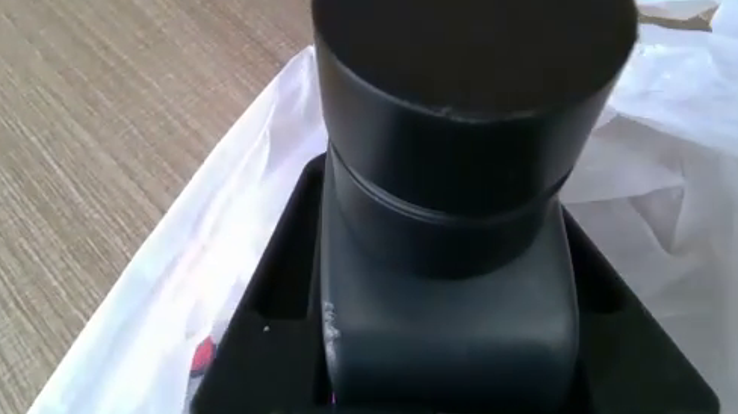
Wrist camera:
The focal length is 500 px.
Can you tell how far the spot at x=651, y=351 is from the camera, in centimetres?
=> 7.4 centimeters
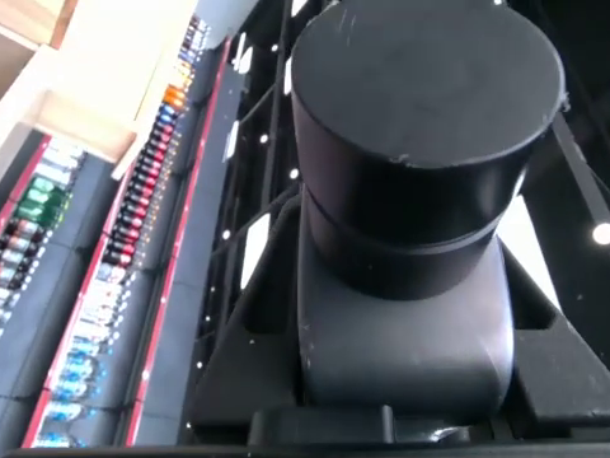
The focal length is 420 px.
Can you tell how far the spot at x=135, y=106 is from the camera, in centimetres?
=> 91.3 centimeters
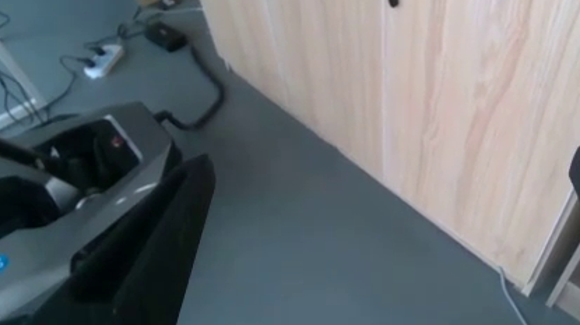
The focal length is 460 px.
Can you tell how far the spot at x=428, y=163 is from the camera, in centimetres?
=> 99.7 centimeters
